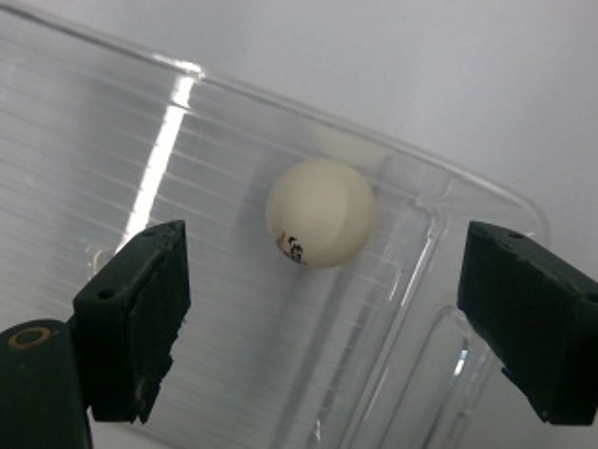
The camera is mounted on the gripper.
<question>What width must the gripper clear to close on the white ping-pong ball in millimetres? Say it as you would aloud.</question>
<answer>thirty-nine millimetres</answer>
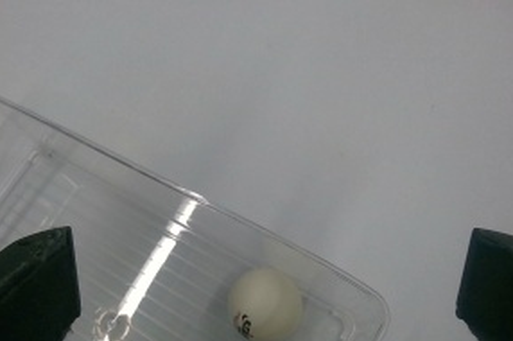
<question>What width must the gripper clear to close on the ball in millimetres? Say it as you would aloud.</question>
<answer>forty millimetres</answer>
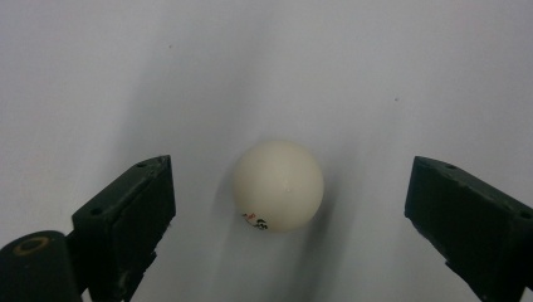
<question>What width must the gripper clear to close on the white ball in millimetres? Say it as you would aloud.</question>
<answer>thirty-eight millimetres</answer>
